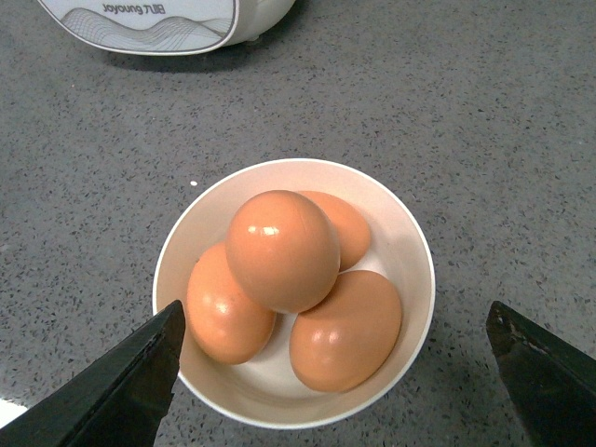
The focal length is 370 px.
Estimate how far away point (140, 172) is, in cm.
25.1
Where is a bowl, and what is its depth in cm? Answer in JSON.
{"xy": [259, 393], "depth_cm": 16.3}
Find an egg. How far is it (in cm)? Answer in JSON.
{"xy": [342, 339], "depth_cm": 14.4}
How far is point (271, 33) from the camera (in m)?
0.312
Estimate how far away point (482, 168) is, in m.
0.229
